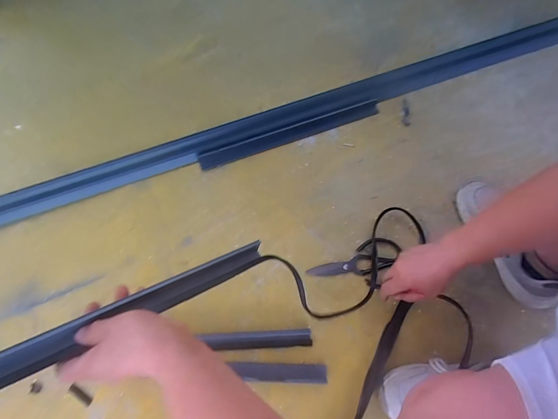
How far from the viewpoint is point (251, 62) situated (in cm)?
91.8

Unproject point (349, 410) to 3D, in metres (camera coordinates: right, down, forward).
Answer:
(0.128, 0.364, 0.550)

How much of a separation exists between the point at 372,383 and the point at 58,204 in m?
0.746

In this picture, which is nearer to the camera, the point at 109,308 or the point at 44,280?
the point at 109,308

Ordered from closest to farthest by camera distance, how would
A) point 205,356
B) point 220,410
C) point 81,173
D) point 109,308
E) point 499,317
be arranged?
point 220,410 → point 205,356 → point 109,308 → point 499,317 → point 81,173

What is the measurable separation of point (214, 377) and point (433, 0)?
1.049 metres

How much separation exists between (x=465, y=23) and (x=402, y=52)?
16.2 centimetres

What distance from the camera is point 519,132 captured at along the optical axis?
2.397 ft

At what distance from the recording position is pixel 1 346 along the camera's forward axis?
58.0 cm

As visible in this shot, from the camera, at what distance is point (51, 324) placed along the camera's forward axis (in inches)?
23.77

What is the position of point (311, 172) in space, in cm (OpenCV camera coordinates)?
(7.7, -8.8, 71.2)

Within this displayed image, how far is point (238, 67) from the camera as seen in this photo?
0.943m

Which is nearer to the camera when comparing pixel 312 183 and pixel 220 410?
pixel 220 410

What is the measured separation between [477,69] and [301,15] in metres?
0.516

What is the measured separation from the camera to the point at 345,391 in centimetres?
56.1

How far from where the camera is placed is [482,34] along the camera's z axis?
81.3 cm

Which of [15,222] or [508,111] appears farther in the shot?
[508,111]

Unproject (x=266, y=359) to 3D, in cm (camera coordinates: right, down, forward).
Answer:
(-2.4, 28.8, 58.4)

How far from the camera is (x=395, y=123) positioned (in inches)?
28.90

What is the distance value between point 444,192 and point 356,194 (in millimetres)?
197

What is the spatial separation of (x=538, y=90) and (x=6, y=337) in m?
1.307

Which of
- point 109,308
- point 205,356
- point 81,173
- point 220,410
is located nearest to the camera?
point 220,410

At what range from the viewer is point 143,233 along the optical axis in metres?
0.652
